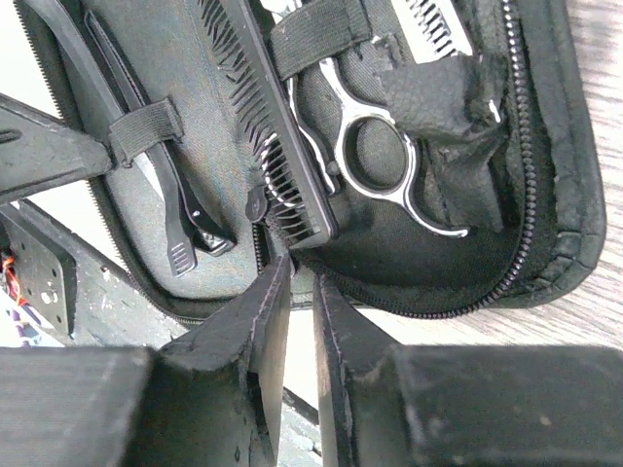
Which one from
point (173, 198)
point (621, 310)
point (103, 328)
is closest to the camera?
point (621, 310)

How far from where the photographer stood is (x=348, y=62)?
11.3cm

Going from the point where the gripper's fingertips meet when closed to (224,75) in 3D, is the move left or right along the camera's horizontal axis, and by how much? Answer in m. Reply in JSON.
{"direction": "left", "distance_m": 0.023}

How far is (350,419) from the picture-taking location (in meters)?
0.054

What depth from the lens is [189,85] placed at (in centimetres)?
15.2

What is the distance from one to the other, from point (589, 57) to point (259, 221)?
10.1 cm

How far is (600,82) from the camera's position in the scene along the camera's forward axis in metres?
0.094

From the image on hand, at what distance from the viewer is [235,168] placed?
15.3 cm

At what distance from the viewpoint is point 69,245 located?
271 millimetres

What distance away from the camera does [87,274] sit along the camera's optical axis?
269 mm

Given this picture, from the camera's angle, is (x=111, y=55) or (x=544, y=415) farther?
(x=111, y=55)

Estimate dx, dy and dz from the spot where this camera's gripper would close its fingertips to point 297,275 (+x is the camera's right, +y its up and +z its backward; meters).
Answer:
(0.001, 0.002, -0.003)

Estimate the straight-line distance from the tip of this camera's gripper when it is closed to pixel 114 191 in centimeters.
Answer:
11.1

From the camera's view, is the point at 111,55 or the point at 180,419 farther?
the point at 111,55

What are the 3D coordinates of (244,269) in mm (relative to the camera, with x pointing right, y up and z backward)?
(-27, -15, -169)

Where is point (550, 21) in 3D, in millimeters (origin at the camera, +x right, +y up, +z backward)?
(45, 40, -79)

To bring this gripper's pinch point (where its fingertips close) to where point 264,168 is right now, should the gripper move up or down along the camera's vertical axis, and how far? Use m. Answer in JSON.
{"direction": "up", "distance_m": 0.039}

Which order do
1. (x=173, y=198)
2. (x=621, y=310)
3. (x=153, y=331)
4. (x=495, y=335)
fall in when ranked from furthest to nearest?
1. (x=153, y=331)
2. (x=173, y=198)
3. (x=495, y=335)
4. (x=621, y=310)

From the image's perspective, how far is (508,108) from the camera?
8.7 cm

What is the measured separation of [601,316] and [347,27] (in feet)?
0.324

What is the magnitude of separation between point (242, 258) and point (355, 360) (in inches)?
3.99

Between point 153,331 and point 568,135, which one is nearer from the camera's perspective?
point 568,135

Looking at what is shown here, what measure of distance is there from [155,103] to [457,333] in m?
0.136

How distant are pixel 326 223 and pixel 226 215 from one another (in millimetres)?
51

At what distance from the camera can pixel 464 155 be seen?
0.323 ft

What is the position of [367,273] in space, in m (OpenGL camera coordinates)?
(0.017, -0.013, -0.133)
